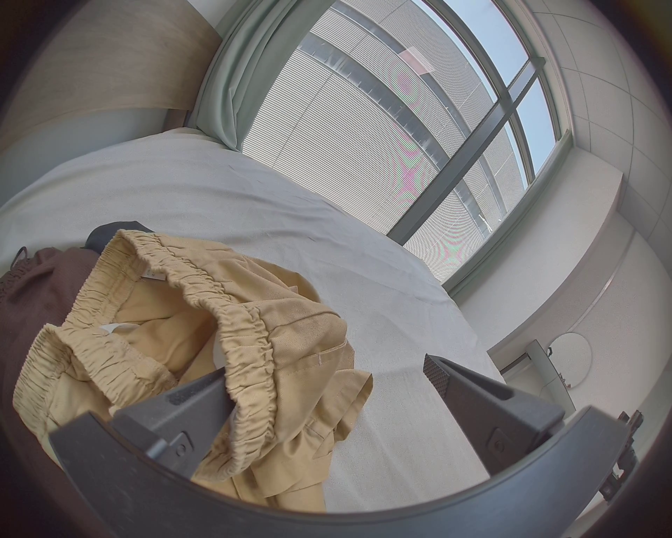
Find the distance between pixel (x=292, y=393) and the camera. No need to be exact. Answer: Roughly 0.09 m.
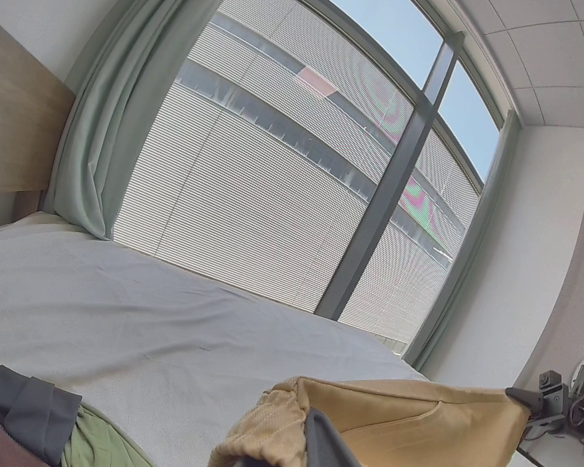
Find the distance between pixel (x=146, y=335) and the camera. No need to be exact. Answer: Roughly 0.44 m.
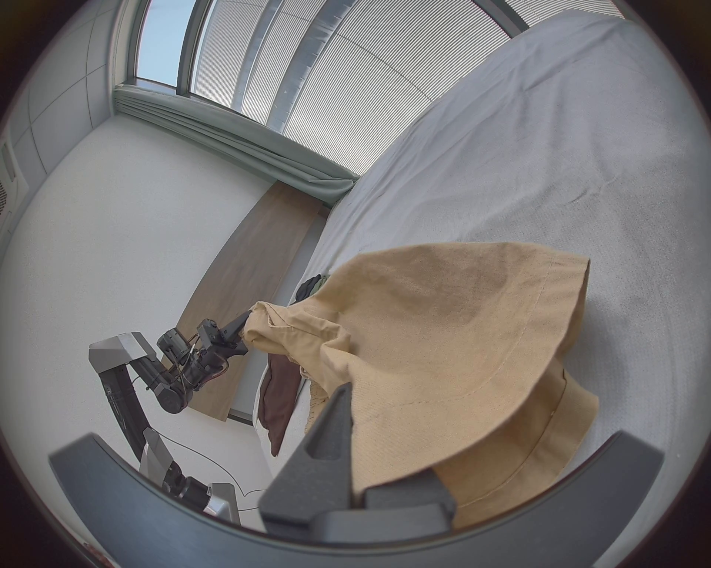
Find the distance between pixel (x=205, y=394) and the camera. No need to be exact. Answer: Roughly 0.66 m.
